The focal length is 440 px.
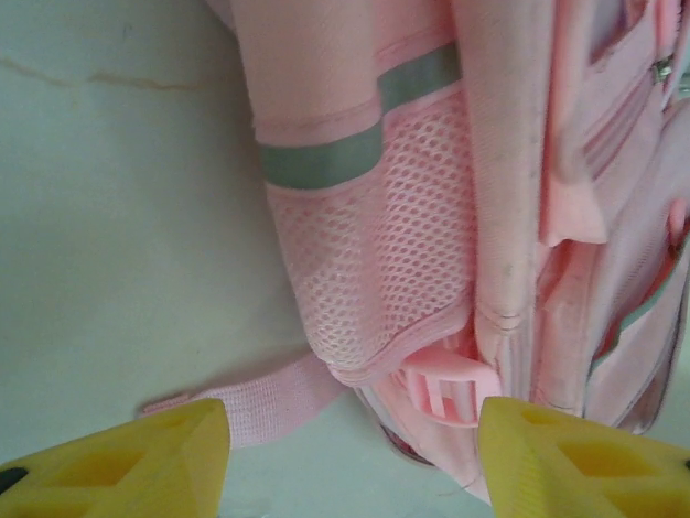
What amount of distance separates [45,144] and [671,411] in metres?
0.741

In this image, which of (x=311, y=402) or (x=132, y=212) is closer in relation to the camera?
(x=132, y=212)

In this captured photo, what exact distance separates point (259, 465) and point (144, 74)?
142 mm

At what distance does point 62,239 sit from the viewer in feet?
0.346

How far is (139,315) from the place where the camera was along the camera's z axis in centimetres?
12.3

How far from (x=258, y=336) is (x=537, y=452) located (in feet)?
0.348

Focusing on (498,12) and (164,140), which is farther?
(164,140)

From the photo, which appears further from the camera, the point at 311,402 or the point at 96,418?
the point at 311,402

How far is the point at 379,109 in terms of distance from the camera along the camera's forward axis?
9.5 cm

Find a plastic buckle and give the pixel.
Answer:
(445, 385)

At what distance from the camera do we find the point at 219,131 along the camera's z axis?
5.06 inches

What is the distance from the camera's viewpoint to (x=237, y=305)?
14.5 centimetres

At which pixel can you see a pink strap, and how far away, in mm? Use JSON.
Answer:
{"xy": [263, 397], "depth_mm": 161}

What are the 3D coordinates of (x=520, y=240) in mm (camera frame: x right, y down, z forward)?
(45, -5, 110)

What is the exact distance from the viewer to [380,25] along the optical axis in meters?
0.090

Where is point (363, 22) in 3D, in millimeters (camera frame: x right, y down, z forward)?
(4, -46, 84)

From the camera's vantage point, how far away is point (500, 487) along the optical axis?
82mm

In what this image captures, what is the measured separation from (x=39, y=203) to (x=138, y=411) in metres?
0.065

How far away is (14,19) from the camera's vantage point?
9.1cm
